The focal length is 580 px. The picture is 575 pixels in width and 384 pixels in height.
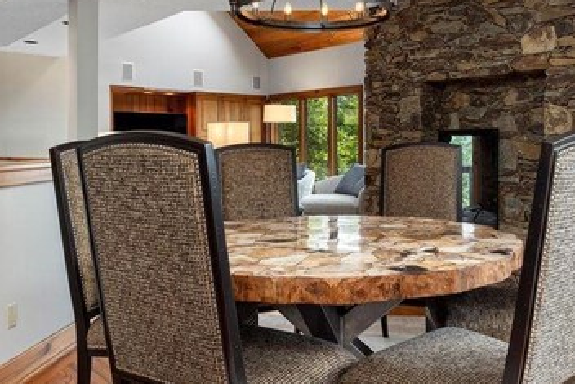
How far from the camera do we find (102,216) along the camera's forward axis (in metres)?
1.42

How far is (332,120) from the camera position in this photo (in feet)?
28.3

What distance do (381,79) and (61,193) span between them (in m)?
3.76

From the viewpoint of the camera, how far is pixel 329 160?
872 centimetres

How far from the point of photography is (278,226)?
2304 mm

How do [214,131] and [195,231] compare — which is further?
[214,131]

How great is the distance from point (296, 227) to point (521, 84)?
282 centimetres

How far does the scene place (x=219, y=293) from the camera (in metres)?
1.26

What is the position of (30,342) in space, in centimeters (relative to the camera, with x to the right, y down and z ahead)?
(-119, 69, 288)

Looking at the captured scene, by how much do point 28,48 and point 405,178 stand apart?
6025 millimetres

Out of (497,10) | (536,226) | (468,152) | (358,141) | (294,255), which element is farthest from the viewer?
(358,141)

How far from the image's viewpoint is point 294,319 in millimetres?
2047

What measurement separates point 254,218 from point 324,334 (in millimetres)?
1056

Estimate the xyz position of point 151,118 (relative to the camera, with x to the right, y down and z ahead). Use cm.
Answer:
(-201, -111, 884)

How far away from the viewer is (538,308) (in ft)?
4.00

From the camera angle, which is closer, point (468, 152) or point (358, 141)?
point (468, 152)

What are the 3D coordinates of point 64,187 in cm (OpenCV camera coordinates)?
(-74, -2, 203)

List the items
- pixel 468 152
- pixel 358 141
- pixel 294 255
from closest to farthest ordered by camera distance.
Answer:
pixel 294 255
pixel 468 152
pixel 358 141

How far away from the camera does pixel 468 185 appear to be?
196 inches

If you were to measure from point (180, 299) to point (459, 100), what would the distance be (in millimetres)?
4000

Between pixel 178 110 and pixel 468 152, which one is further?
pixel 178 110

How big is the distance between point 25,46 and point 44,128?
1169mm

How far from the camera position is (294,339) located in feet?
5.60
